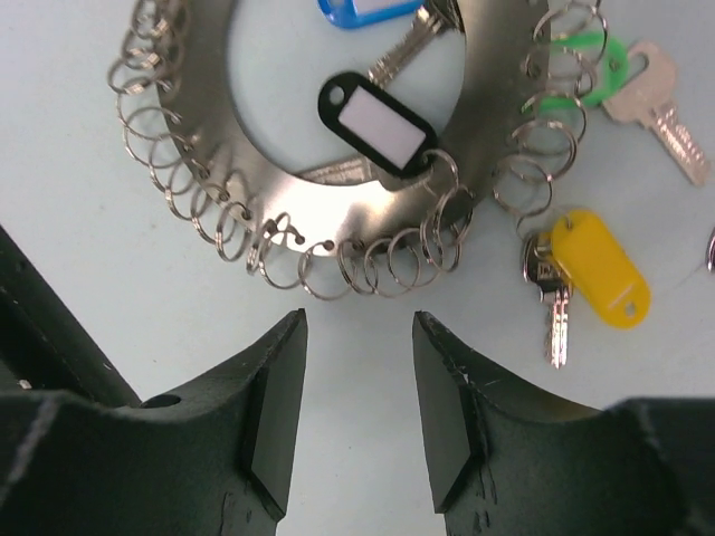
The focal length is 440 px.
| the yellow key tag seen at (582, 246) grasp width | 2.1 centimetres |
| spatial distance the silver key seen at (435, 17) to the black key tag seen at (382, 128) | 4.1 centimetres |
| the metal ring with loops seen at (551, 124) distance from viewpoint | 15.3 centimetres |
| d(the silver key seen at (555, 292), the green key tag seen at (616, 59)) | 8.3 centimetres |
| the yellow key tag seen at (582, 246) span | 4.8 centimetres |
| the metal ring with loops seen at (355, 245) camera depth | 16.9 centimetres |
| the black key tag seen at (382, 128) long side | 4.7 centimetres |
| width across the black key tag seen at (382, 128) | 2.2 centimetres |
